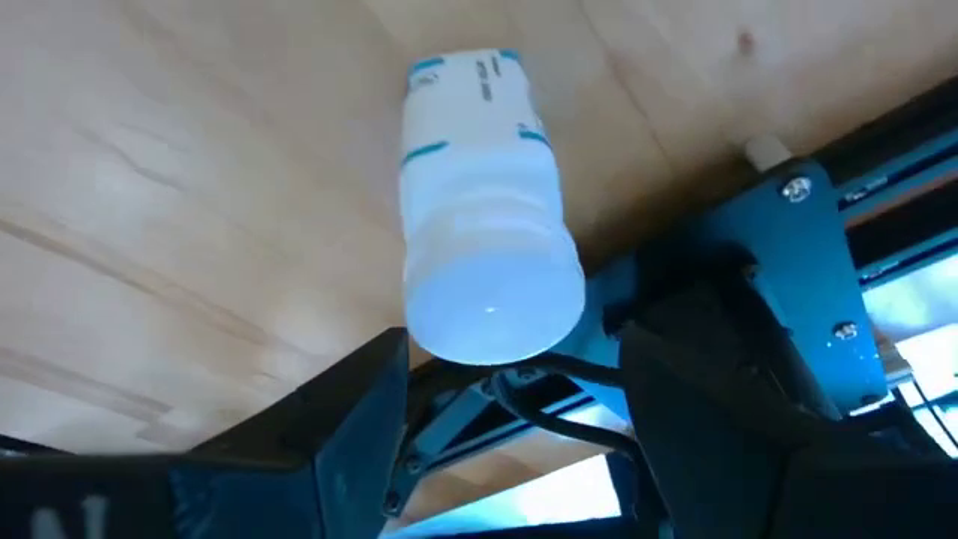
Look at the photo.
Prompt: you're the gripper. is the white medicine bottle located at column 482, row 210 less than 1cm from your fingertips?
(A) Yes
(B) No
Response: B

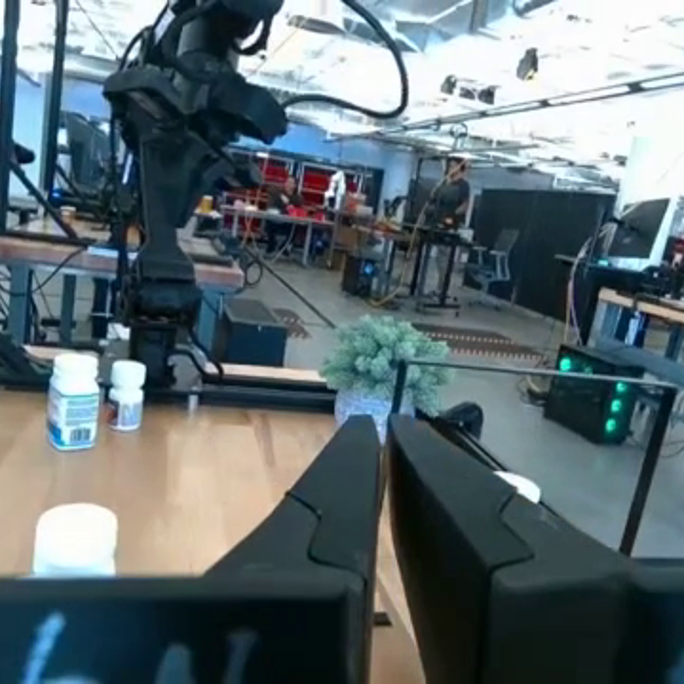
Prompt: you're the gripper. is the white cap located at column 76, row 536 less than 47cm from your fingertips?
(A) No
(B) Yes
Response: B

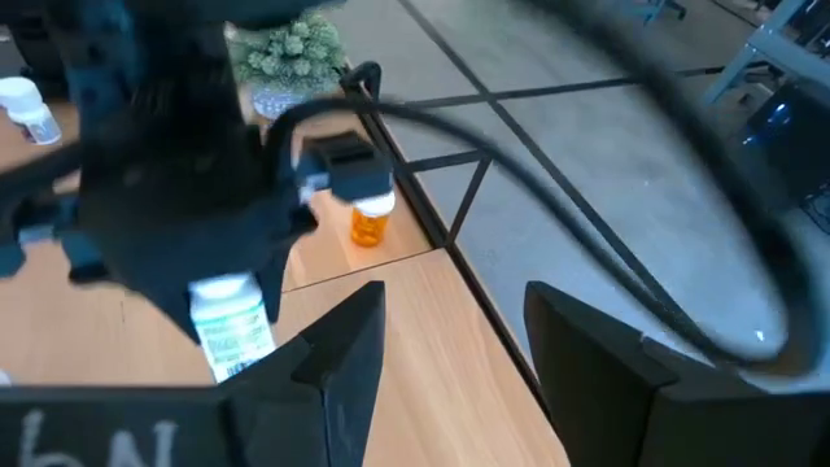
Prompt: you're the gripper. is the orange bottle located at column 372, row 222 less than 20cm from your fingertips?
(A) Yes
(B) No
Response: B

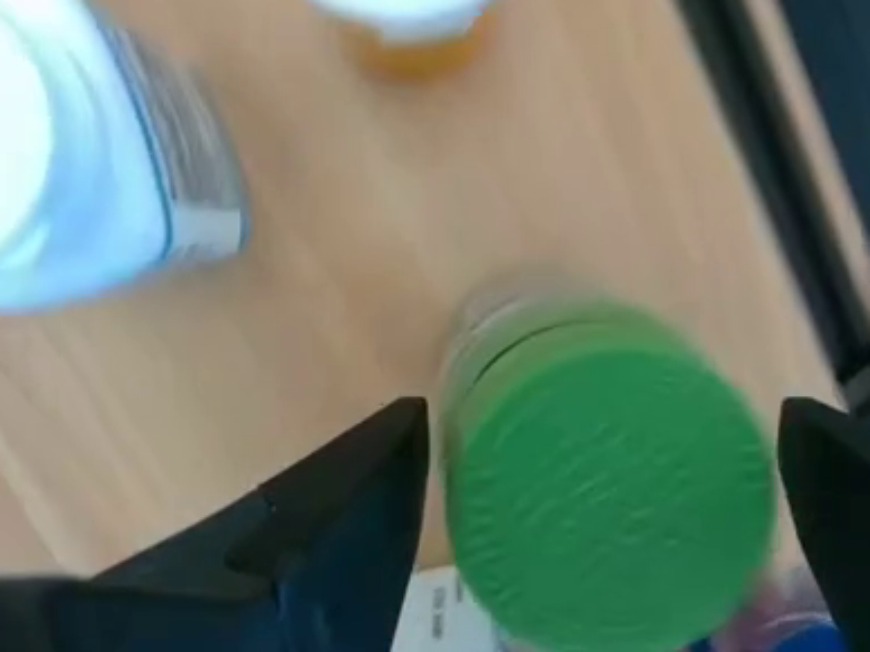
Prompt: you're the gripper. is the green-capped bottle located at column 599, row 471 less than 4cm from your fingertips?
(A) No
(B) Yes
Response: B

